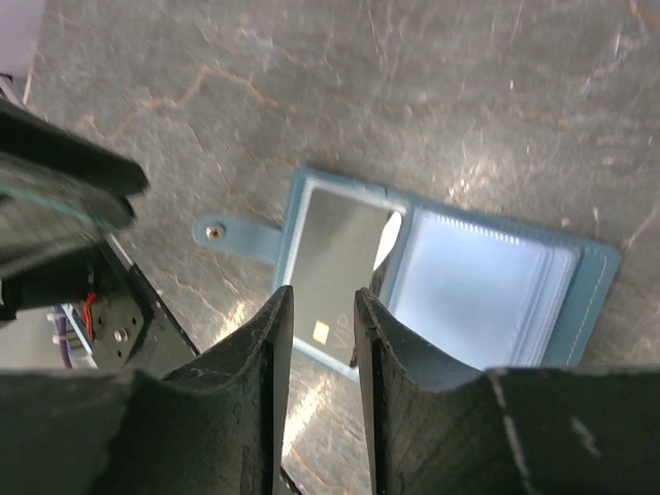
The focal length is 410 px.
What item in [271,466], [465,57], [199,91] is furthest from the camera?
[199,91]

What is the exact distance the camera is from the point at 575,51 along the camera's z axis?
15.9cm

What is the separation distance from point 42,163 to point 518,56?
0.196m

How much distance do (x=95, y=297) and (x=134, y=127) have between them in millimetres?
156

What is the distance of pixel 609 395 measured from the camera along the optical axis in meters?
0.033

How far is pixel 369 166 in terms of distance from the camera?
0.700ft

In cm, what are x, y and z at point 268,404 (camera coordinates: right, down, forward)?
(-1.2, 3.1, 8.0)

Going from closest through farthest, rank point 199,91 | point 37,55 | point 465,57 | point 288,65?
point 465,57
point 288,65
point 199,91
point 37,55

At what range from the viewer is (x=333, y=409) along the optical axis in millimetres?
235

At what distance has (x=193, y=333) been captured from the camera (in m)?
0.305

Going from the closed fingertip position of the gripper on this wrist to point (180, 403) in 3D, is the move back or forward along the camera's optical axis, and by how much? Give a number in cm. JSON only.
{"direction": "back", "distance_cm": 10.7}

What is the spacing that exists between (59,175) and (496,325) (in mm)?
173

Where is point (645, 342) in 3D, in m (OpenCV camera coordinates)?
(0.120, 0.036, 0.152)

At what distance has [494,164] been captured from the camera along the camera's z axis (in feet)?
0.586

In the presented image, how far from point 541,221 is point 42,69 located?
0.506m

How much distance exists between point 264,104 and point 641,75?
190mm

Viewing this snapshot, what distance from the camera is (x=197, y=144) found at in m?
0.291

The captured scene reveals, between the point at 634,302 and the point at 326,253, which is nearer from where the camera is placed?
the point at 634,302

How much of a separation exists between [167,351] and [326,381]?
6.04 inches

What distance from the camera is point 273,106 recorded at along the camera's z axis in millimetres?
248

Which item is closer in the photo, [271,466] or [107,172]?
[271,466]

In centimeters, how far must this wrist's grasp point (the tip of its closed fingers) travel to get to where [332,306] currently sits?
7.2

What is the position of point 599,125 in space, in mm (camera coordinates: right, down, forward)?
(106, -48, 156)

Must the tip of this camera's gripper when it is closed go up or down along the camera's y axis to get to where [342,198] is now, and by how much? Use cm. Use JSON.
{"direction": "up", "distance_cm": 4.5}

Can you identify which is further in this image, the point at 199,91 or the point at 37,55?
the point at 37,55

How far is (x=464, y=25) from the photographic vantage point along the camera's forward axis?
18.2cm

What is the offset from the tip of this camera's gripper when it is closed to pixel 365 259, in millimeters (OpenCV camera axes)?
(21, -12, 58)
